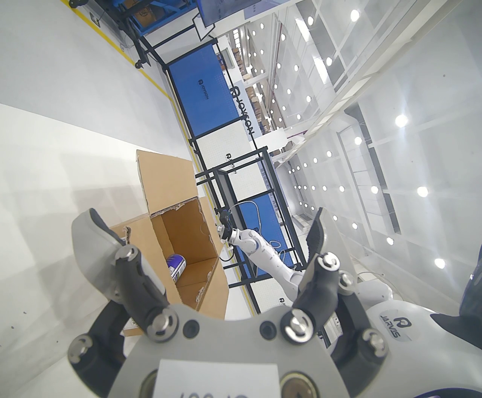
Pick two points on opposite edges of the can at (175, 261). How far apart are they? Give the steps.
Real size ≈ 6.9 cm
Edges: (173, 254), (181, 275)
Size in the image = √((181 − 173)² + (275 − 254)²) = 22 px
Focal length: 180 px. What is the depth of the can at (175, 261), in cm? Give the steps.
Depth = focal length × real size / size in the image = 180 × 6.9 / 22 = 56.5 cm
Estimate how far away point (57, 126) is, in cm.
36.9
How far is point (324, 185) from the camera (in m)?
6.087
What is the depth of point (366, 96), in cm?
415.0
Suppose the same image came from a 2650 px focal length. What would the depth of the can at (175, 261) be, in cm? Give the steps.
Depth = focal length × real size / size in the image = 2650 × 6.9 / 22 = 831.1 cm
